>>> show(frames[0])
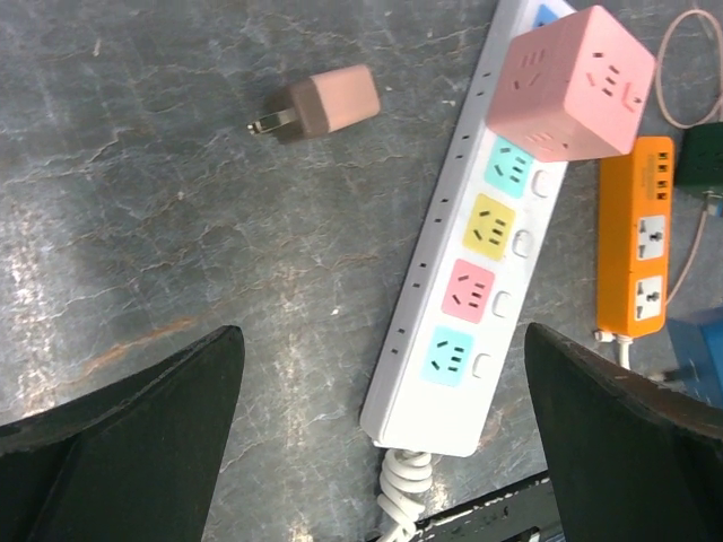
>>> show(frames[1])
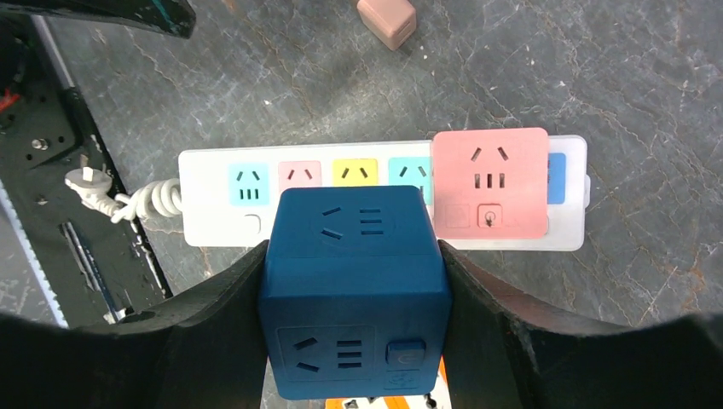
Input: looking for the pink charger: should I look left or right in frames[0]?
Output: right
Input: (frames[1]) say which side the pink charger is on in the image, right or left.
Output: right
